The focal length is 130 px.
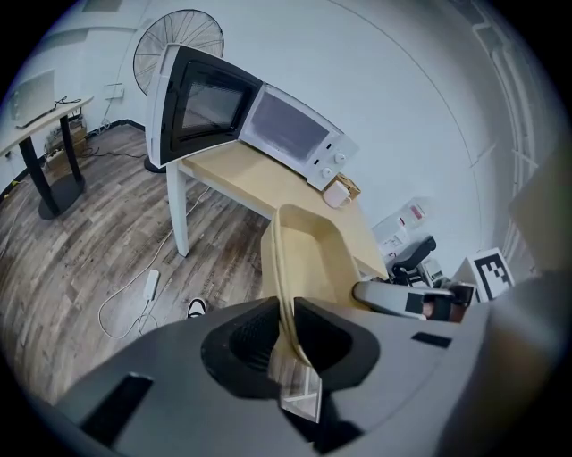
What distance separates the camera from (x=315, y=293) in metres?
0.16

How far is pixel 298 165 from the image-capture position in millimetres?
555

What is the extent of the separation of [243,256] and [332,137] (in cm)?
102.8

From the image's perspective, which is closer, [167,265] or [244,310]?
[244,310]

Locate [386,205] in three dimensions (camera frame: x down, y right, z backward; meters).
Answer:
(-0.299, 1.237, -1.434)

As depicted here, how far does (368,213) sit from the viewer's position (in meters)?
1.56

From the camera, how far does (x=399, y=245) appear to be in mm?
1449

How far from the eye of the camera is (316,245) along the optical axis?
206 mm

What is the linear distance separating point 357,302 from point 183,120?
46.9cm

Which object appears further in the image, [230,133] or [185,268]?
[185,268]

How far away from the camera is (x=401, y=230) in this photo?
132.1 centimetres

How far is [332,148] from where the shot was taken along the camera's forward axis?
18.37 inches

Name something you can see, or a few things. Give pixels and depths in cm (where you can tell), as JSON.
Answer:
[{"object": "cable", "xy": [145, 307]}, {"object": "microwave", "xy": [287, 134], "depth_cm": 47.6}]

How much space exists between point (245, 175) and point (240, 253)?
0.84 m

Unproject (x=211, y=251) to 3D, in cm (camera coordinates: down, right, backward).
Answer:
(16.8, -58.4, -96.5)

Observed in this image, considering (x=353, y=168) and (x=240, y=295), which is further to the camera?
(x=353, y=168)

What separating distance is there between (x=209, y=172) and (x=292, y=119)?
0.37 metres

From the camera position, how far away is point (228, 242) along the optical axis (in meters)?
1.09
